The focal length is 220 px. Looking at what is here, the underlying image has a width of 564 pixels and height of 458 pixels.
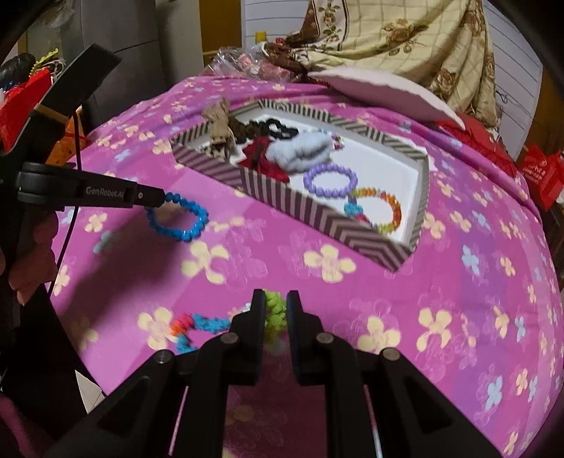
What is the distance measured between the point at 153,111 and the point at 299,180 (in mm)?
566

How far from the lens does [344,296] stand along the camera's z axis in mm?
167

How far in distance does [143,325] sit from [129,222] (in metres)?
0.132

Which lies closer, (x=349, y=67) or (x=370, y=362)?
(x=370, y=362)

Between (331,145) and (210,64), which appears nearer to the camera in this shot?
(331,145)

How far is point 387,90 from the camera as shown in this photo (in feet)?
1.240

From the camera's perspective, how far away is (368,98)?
17.41 inches

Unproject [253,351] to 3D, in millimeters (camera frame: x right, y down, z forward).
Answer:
(-7, 41, 72)

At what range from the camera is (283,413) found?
112mm

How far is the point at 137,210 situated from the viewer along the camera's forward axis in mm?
229

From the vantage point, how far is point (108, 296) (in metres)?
0.160

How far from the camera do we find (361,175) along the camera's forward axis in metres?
0.264

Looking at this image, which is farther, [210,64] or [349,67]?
[210,64]

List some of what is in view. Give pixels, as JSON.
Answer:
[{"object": "multicoloured braided bracelet", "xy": [273, 308]}, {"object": "patterned blanket", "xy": [405, 39]}]

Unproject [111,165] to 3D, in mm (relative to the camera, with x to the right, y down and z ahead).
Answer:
(-306, -144, 310)

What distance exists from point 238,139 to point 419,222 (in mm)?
274

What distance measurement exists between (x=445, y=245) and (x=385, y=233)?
0.299 feet

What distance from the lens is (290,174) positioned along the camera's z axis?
0.260 m
